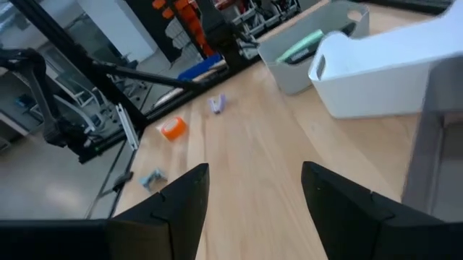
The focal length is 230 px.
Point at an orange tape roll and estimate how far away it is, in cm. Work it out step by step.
Location: (174, 127)
Endpoints: (164, 134), (184, 121)
Size in pixels = √((184 - 164)² + (134 - 121)²) = 24 px
Physical size ≈ 6.0 cm
Distance from the camera = focal length · physical size / size in pixels = 230 · 6.0 / 24 = 57.5 cm
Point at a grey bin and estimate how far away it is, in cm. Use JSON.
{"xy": [328, 19], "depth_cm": 50.3}
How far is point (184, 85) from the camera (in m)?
0.707
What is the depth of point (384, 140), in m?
0.299
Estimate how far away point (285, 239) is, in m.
0.272
